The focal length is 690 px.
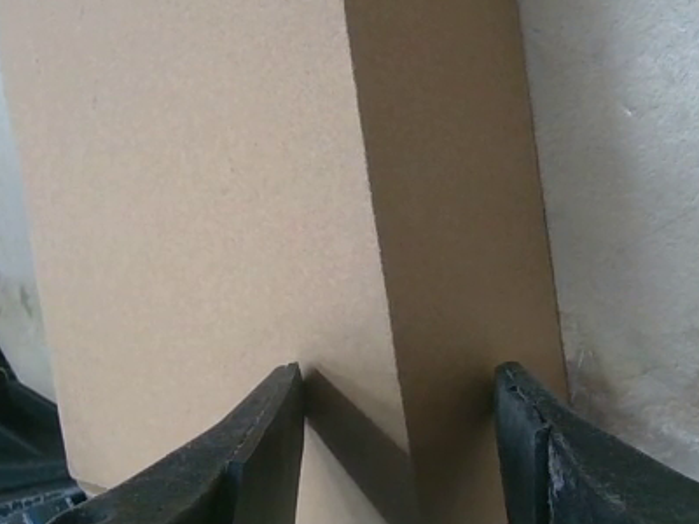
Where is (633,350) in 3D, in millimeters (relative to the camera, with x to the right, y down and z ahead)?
(67, 21, 156)

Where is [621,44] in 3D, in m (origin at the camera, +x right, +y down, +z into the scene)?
(0.061, -0.049, 0.152)

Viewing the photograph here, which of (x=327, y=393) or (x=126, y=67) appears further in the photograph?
(x=126, y=67)

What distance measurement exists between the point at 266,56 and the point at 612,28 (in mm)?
78

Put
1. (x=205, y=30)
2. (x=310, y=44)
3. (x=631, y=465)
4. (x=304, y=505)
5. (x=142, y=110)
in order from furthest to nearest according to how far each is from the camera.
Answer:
1. (x=142, y=110)
2. (x=205, y=30)
3. (x=310, y=44)
4. (x=304, y=505)
5. (x=631, y=465)

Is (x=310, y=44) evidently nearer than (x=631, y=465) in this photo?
No

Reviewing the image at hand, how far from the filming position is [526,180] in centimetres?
16.3

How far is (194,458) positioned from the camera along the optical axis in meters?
0.094

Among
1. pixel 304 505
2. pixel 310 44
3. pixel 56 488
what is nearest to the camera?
pixel 304 505

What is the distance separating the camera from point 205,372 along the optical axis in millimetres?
179

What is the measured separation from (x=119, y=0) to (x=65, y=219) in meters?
0.078

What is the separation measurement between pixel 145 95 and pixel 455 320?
105 millimetres

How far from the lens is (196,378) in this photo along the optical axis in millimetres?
183

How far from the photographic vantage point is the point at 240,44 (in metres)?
0.154

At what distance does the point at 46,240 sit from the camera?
0.824 ft

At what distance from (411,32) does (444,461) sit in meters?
0.086

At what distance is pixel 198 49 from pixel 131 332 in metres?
0.087

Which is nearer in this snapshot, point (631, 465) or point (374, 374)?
point (631, 465)

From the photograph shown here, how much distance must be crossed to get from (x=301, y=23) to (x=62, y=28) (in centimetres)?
11.7

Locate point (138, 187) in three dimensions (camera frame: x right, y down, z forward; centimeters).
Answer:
(-5.7, -2.0, 19.5)

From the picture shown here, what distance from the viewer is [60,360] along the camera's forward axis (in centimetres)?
25.4

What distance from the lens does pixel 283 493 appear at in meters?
0.098

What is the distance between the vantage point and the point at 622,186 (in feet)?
0.507
